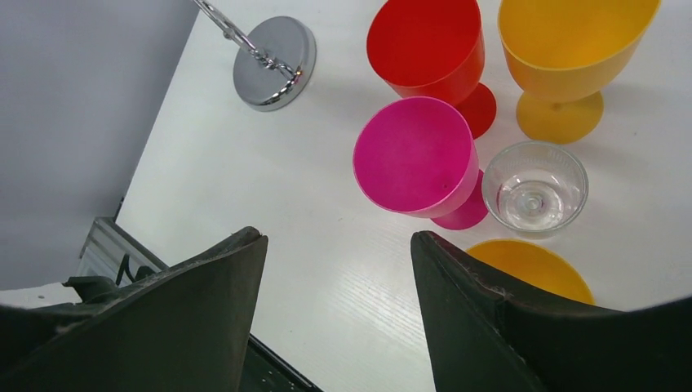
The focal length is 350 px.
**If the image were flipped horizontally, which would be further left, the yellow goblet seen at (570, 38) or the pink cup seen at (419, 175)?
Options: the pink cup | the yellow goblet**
the yellow goblet

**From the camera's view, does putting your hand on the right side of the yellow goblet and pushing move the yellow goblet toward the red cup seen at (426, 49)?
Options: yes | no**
yes

